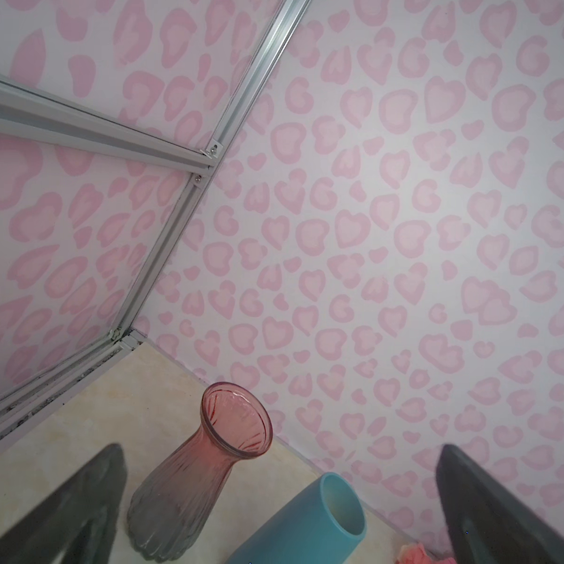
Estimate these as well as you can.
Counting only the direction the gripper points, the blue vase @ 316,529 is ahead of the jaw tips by 0.133 meters.
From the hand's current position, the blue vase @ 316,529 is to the right.
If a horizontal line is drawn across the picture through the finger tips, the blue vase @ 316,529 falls below it.
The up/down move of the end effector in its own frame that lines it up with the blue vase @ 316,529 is 0.294 meters down.
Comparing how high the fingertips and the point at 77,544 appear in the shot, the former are higher.
